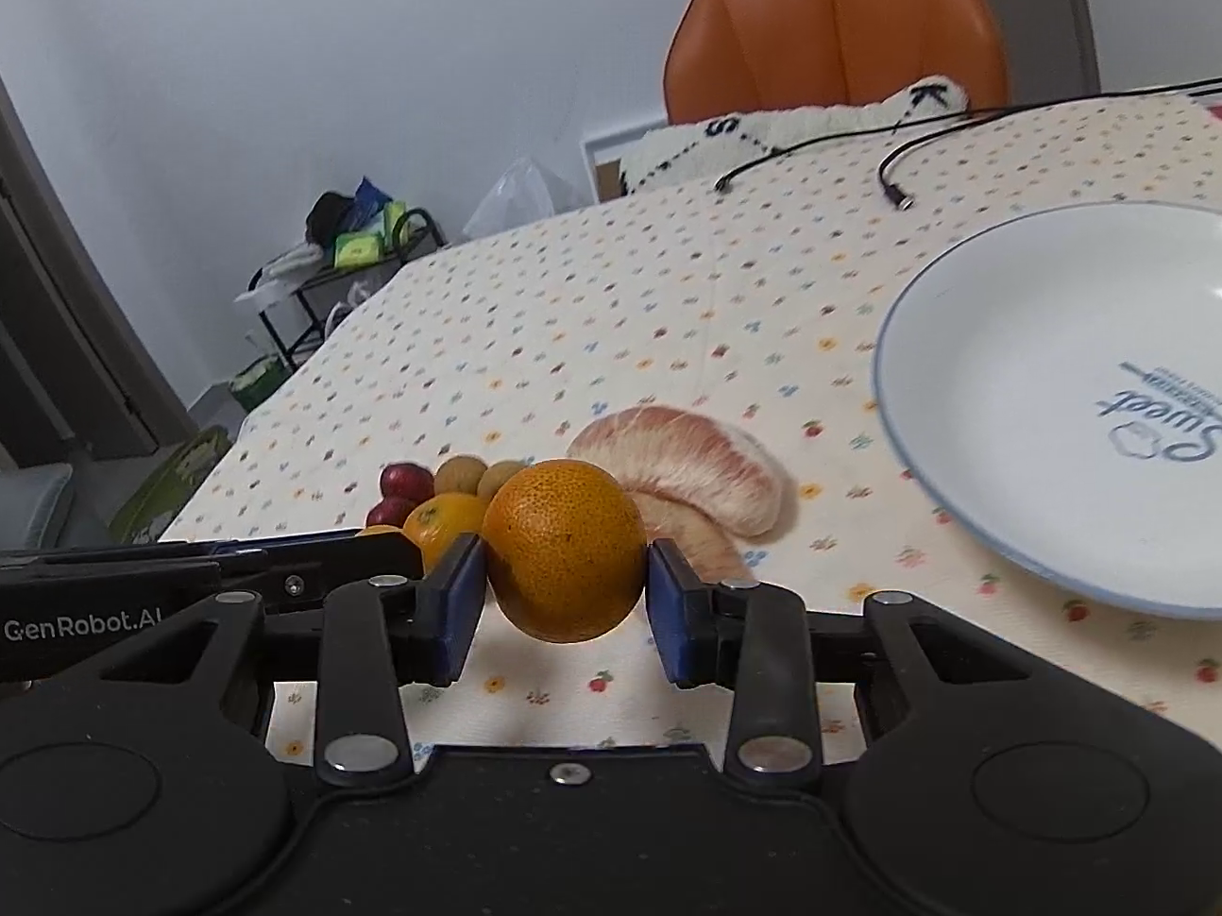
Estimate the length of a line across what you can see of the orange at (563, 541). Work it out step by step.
Actual size ≈ 3.7 cm
Edge pixels: (549, 460), (581, 640)
Apparent size = √((581 - 549)² + (640 - 460)²) = 183 px
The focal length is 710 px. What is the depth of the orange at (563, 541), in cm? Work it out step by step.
Distance = focal length · actual size / apparent size = 710 · 3.7 / 183 = 14.4 cm
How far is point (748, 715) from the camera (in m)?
0.065
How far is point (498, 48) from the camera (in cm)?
164.2
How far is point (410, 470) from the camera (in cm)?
29.6
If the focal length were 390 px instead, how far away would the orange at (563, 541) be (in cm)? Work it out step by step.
Distance = focal length · actual size / apparent size = 390 · 3.7 / 183 = 7.9 cm
